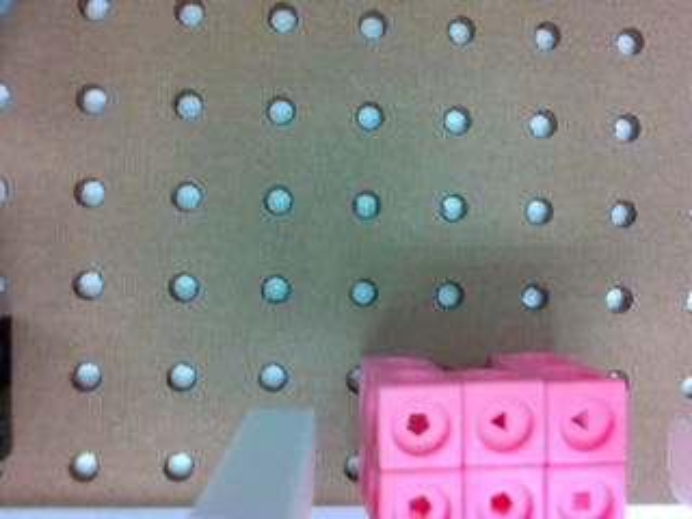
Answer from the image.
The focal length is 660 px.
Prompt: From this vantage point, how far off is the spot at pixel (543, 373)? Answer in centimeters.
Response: 16.9

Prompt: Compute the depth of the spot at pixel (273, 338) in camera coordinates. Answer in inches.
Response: 7.4

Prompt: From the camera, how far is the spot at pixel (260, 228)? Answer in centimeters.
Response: 18.6

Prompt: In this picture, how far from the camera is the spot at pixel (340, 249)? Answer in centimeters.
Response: 18.9

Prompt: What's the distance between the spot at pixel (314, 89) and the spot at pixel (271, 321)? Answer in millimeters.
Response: 66

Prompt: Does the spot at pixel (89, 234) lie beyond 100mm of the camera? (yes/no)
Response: yes

